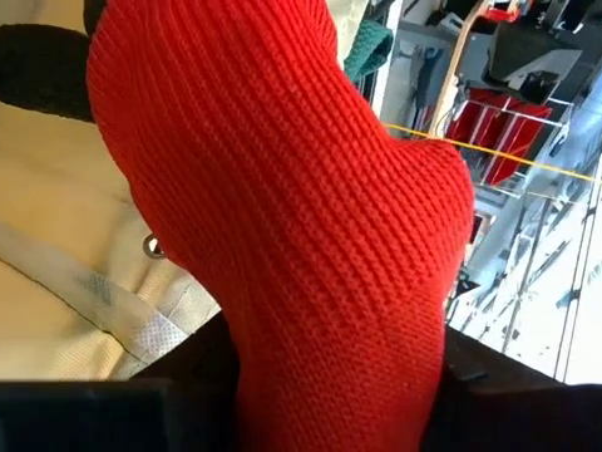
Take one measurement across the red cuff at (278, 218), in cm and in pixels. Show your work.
True span ≈ 4.9 cm
Endpoints: (178, 264), (445, 143)
Span in the image = √((445 - 178)² + (264 - 143)²) = 293 px
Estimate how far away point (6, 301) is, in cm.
13.6
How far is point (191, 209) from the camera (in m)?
0.065
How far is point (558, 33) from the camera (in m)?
0.290
